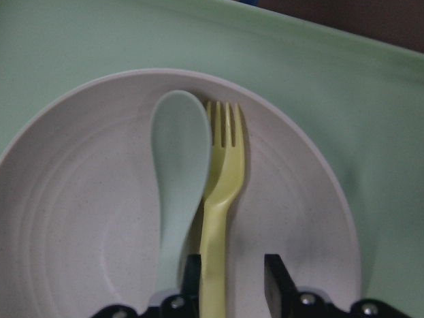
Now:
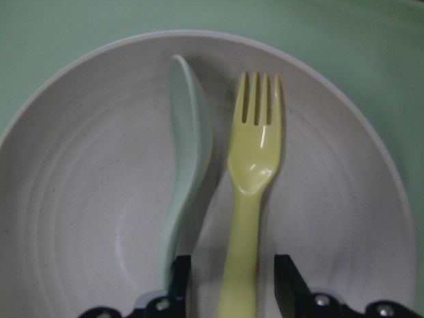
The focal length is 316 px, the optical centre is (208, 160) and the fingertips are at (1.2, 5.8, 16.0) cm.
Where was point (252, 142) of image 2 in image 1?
[218, 161]
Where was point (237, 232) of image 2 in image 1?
[207, 243]
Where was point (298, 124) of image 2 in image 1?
[259, 146]
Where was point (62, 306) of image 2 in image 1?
[53, 317]
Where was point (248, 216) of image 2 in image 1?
[217, 229]
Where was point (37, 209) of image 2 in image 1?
[29, 228]
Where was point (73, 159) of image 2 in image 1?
[61, 182]
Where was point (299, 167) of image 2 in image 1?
[262, 183]
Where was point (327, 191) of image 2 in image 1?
[286, 204]
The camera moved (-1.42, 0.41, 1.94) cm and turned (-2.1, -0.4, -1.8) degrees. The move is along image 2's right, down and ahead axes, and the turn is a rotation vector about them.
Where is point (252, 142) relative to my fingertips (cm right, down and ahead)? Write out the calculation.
In image 1: (218, 161)
Lens distortion: small
With the camera's turn undone = (218, 161) rotated by (2.1, 0.4, 1.8) degrees = (220, 150)
Shift in x = 220 − 252 = -32 px
Pixels from centre = 220 − 208 = 12 px
Depth = (focal length × move right − pixels from centre × move ahead) / shift = (316 × (-1.42) − 12 × 1.94) / (-32) = (-448.72 − 23.28) / (-32) = -472 / (-32) = 14.8 cm
Right of the camera = (x − centre x) × depth / focal length = (252 − 208) × 14.8 / 316 = 2.1 cm
Down from the camera = (y − centre y) × depth / focal length = (142 − 160) × 14.8 / 316 = -0.8 cm
Offset = (right, down, depth) − fingertips = (2.1, -0.8, 14.8) − (1.2, 5.8, 16.0) = (0.9, -6.6, -1.2) cm
Would the fingertips close on that exact spot? no
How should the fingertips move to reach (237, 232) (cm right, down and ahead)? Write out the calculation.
In image 1: (207, 243)
Lens distortion: small
With the camera's turn undone = (207, 243) rotated by (2.1, 0.4, 1.8) degrees = (207, 231)
Shift in x = 207 − 237 = -30 px
Pixels from centre = 207 − 208 = -1 px
Depth = (focal length × move right − pixels from centre × move ahead) / shift = (316 × (-1.42) − (-1) × 1.94) / (-30) = (-448.72 − (-1.94)) / (-30) = -446.78 / (-30) = 14.9 cm
Right of the camera = (x − centre x) × depth / focal length = (237 − 208) × 14.9 / 316 = 1.4 cm
Down from the camera = (y − centre y) × depth / focal length = (232 − 160) × 14.9 / 316 = 3.4 cm
Offset = (right, down, depth) − fingertips = (1.4, 3.4, 14.9) − (1.2, 5.8, 16.0) = (0.2, -2.4, -1.1) cm
Would the fingertips close on that exact spot? no
